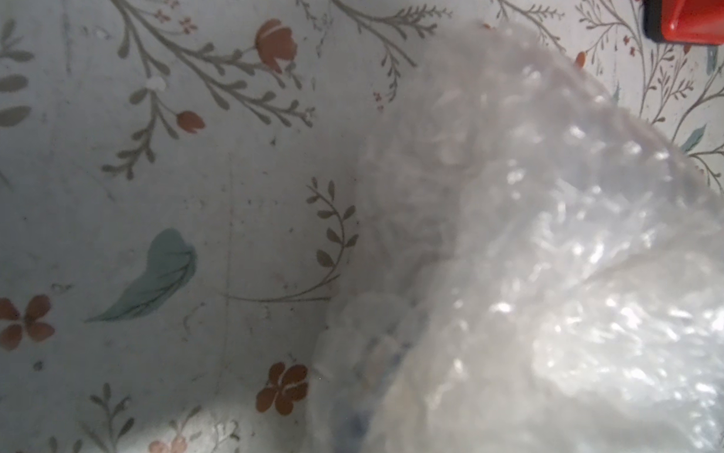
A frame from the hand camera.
The spot at pixel [720, 122] has a depth from the camera of twenty-three centimetres.
The segment joining the spot at pixel [720, 122] and the spot at pixel [228, 59] has a length of twenty-seven centimetres.
From the spot at pixel [25, 99] to the spot at pixel [337, 210] it is eight centimetres.
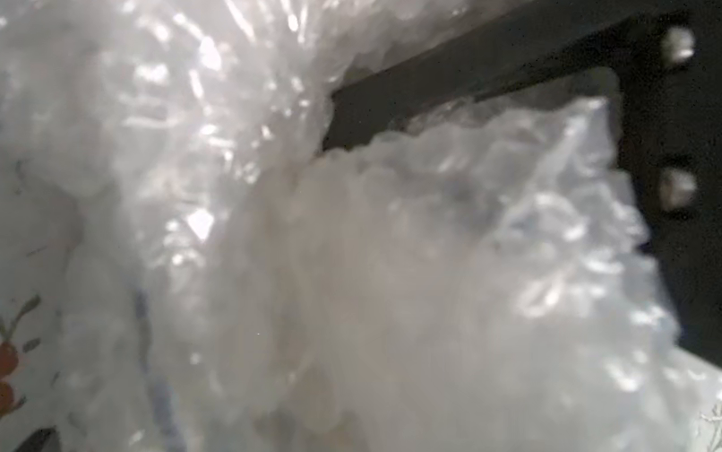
The spot at pixel [538, 5] has a depth from the camera of ten centimetres.
The segment joining the spot at pixel [680, 243] and the spot at pixel [545, 442] has a length of four centimetres.
From the spot at pixel [64, 348] to the spot at pixel [668, 156] it is eleven centimetres.
